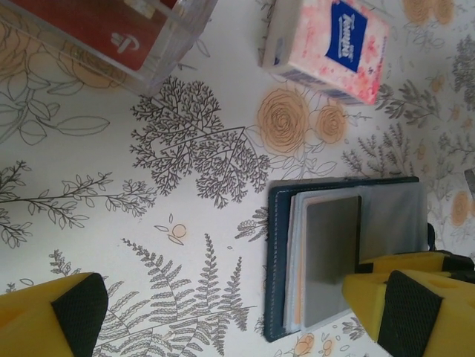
> So, is the card holder at <276, 260> currently right of my fingers?
yes
> To line up with the gripper, should the pink tissue pack travel right or left across the picture?
left
> Quick one: is the gripper right or left of the credit card in the frame?
left
> Would the gripper's fingertips pass the card holder at <276, 260> on a forward move of 2 in?
no
> In the wrist camera image, which vertical direction is the card holder at <276, 260> from the pink tissue pack? Reply with down or up.
down
